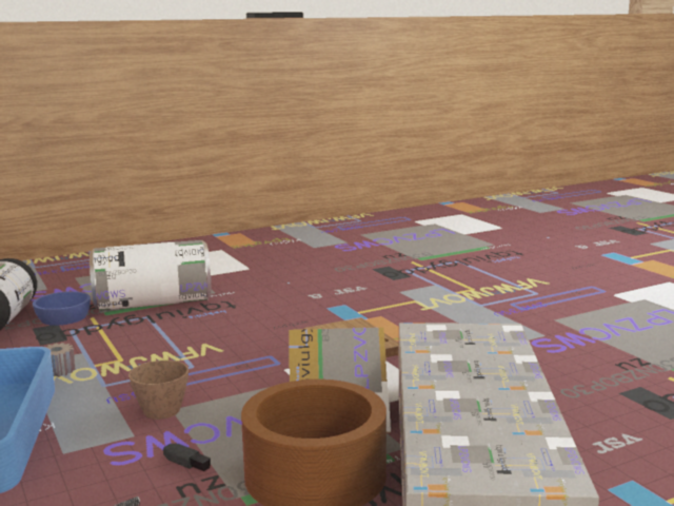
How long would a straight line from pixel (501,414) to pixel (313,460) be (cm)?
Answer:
11.9 cm
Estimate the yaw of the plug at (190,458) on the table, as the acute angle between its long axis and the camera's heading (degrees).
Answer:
54°
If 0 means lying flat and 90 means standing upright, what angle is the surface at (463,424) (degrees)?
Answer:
0°
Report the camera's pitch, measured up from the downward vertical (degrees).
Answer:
74°
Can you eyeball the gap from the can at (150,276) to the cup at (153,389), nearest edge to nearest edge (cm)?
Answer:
20.5 cm
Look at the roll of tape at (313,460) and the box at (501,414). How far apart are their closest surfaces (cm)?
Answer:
1.0 cm
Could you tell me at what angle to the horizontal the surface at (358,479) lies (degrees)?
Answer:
90°
